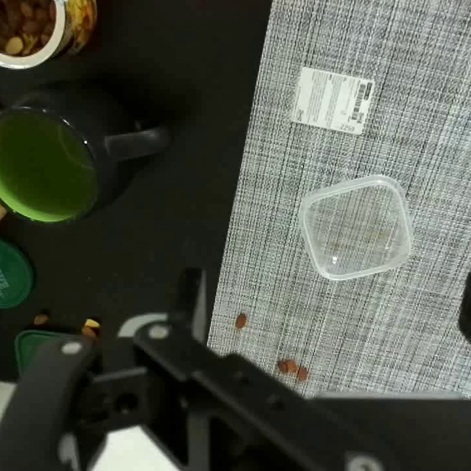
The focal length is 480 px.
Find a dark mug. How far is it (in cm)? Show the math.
Location: (36, 177)
Opposite edges: (5, 206), (114, 99)
Apparent size = sqrt((114 - 5)**2 + (206 - 99)**2) = 153 px
Physical size ~ 11.5 cm
Depth = focal length * physical size / apparent size = 480 * 11.5 / 153 = 36.1 cm
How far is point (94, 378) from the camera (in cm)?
10.6
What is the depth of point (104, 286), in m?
0.51
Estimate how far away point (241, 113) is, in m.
0.41
